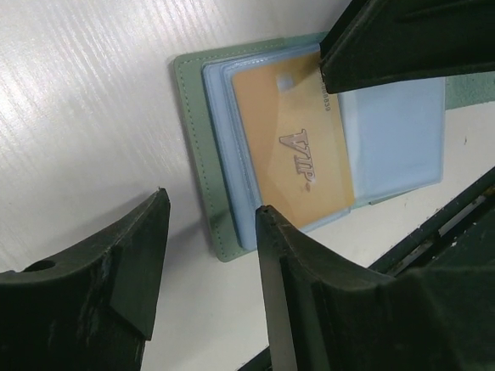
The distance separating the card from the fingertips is 61 mm.
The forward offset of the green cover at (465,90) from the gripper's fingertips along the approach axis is 103 mm.
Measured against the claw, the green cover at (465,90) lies right.
